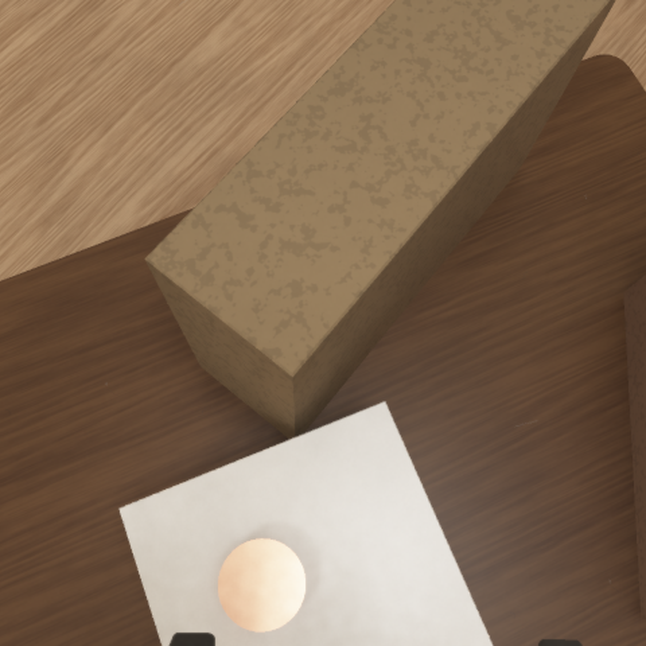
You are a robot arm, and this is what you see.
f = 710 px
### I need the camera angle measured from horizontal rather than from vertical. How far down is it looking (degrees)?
approximately 72°

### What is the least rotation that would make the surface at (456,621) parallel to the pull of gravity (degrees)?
approximately 90°

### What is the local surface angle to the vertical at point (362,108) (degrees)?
approximately 90°

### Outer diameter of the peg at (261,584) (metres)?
approximately 0.032 m

